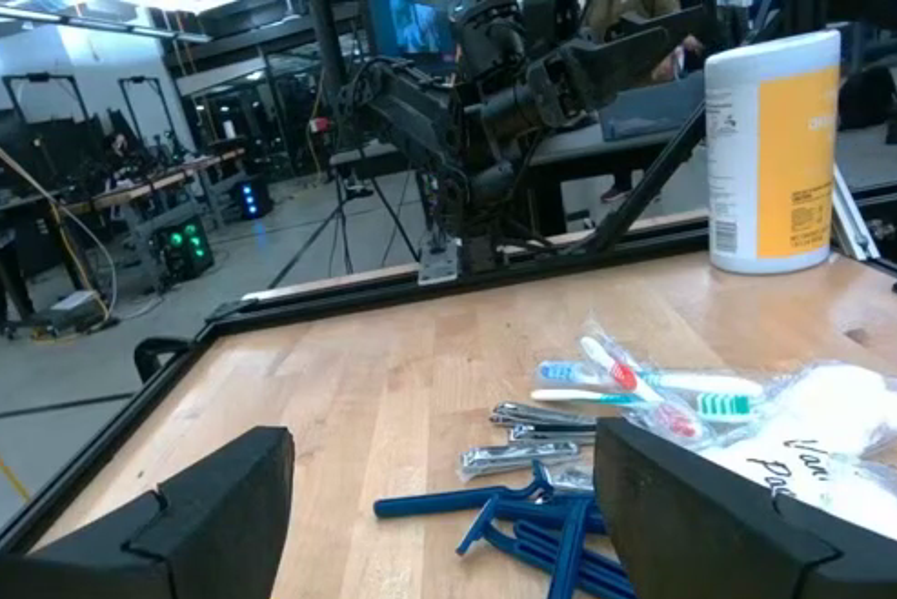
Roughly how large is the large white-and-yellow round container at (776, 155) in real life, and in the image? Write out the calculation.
True span ~ 21.2 cm
Opposite edges: (772, 40), (772, 274)
Apparent span = 274 - 40 = 234 px
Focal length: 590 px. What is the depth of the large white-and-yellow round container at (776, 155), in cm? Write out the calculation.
Distance = focal length * true span / apparent span = 590 * 21.2 / 234 = 53.5 cm
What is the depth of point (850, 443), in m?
0.32
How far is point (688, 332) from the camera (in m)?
0.51
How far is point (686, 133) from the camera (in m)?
0.64
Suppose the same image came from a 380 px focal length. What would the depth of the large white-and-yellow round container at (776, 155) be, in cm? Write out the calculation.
Distance = focal length * true span / apparent span = 380 * 21.2 / 234 = 34.4 cm
